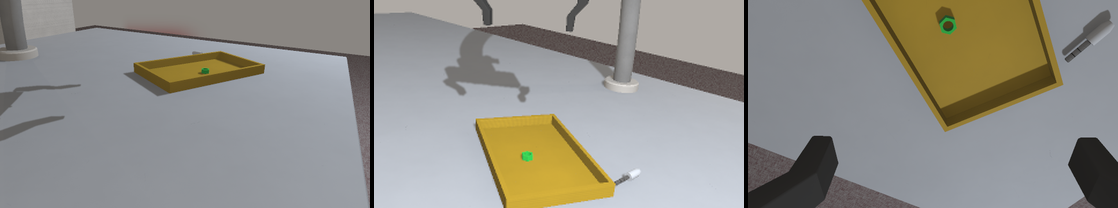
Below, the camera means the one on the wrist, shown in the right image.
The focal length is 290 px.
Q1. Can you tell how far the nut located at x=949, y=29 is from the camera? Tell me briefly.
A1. The depth is 11.7 in.

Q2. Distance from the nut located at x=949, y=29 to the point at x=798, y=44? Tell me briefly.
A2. Somewhere around 6.5 in.

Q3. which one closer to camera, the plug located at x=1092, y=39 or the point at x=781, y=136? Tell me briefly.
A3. The plug located at x=1092, y=39 is closer.

